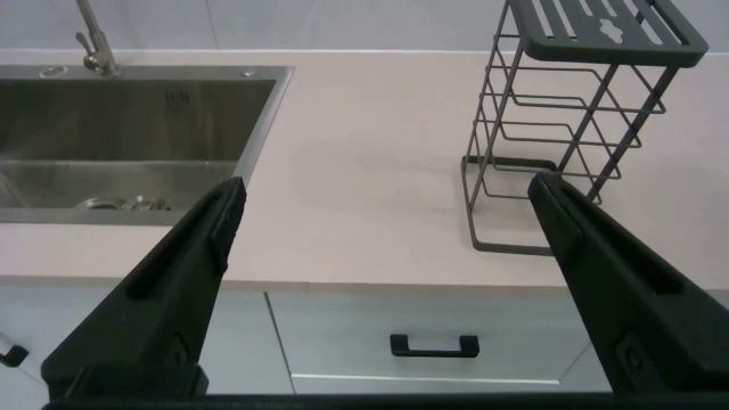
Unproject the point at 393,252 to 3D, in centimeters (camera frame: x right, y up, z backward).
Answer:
(2.8, -4.3, -37.6)

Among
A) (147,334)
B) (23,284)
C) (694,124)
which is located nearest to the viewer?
(147,334)

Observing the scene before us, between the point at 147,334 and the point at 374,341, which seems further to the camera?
the point at 374,341

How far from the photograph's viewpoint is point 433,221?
408mm

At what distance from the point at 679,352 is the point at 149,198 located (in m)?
0.754

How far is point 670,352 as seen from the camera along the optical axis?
7.1 centimetres

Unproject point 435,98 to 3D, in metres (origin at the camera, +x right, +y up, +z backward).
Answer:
(0.117, 0.184, -0.618)

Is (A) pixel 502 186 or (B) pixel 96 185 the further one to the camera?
(B) pixel 96 185

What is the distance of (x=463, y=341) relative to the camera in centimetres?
44.2

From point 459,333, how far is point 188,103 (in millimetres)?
614

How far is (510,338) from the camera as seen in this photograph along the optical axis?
1.453 ft

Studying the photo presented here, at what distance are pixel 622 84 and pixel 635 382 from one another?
0.750m

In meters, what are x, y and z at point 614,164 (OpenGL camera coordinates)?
(0.238, 0.043, -0.356)

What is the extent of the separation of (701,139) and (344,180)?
1.688ft

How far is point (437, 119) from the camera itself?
1.859 ft

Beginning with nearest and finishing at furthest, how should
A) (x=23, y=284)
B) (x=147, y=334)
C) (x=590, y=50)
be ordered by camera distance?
1. (x=147, y=334)
2. (x=590, y=50)
3. (x=23, y=284)

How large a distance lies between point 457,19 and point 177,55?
0.575 meters

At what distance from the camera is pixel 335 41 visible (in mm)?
771

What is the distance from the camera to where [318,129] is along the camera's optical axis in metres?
0.543

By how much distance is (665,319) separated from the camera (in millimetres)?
74

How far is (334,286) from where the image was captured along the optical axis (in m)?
0.349

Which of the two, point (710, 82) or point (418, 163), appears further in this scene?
point (710, 82)

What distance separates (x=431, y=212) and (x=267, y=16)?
572 millimetres
